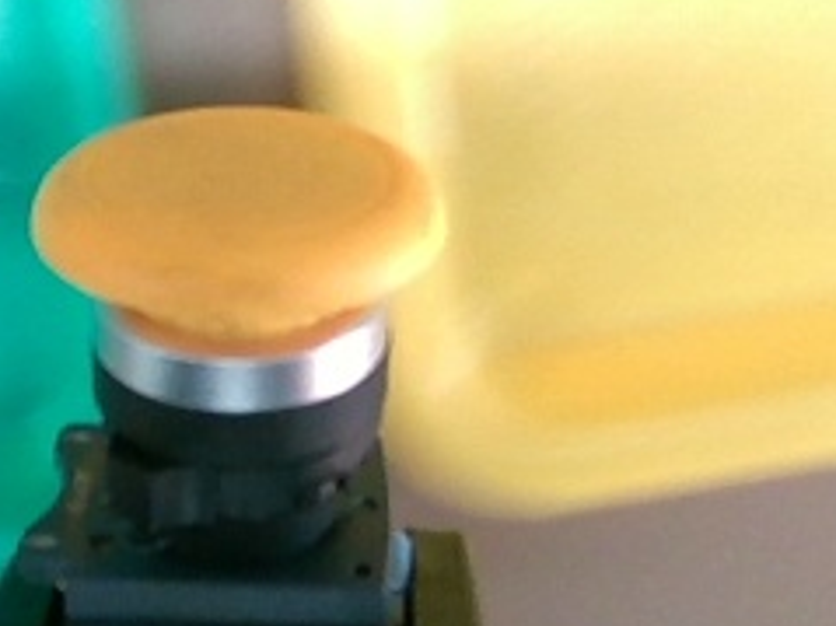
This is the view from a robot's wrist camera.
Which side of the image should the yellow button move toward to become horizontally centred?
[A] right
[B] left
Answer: [A] right
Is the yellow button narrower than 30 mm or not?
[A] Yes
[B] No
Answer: [B] No
